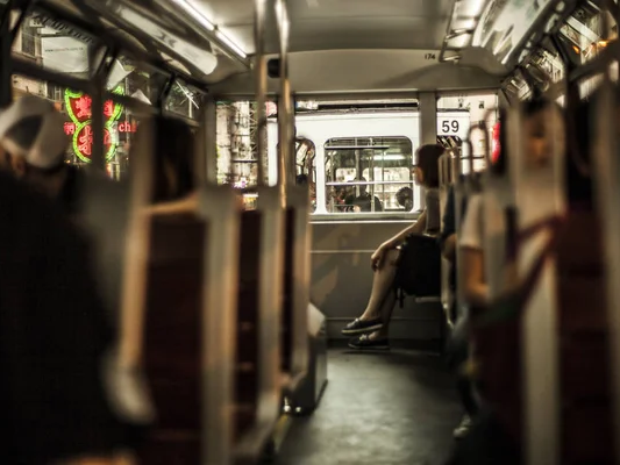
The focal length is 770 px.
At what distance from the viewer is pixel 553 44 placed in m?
5.11

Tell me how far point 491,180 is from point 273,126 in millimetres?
4980

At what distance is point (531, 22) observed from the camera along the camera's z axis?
5040mm

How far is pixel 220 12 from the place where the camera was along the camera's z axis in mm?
5591

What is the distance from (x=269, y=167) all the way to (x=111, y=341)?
217 inches

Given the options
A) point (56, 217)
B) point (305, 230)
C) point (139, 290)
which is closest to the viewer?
point (56, 217)

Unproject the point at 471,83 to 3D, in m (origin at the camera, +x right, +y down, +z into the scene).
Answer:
(1.39, -1.28, 6.67)

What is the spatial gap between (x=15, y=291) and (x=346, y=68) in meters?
5.86

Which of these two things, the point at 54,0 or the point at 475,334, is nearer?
the point at 475,334

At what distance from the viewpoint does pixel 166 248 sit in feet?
7.79

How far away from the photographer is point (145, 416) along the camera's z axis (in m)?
1.66

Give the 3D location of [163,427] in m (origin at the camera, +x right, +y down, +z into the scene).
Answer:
(-0.49, 0.65, 2.56)

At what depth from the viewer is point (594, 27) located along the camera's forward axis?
4.38 m

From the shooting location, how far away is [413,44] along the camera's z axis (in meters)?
6.69

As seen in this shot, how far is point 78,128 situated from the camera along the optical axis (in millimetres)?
5326

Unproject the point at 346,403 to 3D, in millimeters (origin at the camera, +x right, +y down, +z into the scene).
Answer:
(219, 1042, 4706)

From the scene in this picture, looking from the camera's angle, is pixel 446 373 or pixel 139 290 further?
pixel 446 373

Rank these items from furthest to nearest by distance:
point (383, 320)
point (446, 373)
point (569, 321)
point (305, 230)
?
point (383, 320) > point (446, 373) > point (305, 230) > point (569, 321)

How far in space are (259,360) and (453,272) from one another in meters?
1.73

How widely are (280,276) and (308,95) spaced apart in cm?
369

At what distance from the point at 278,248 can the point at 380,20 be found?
136 inches

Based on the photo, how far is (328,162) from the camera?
672cm
